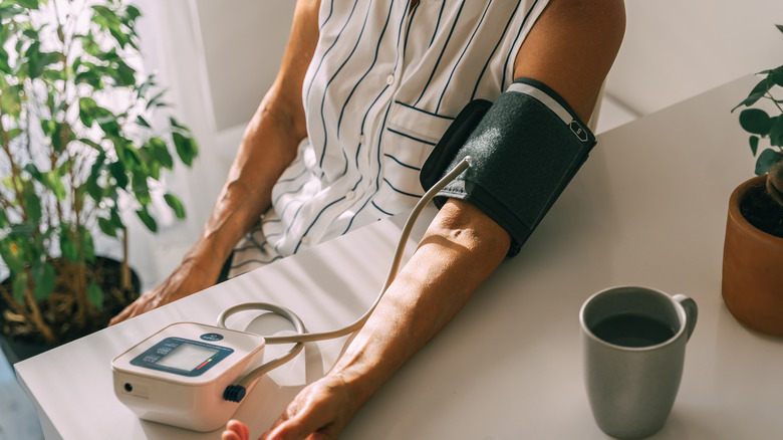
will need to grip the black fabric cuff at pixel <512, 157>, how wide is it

5 in

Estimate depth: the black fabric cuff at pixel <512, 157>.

45 in

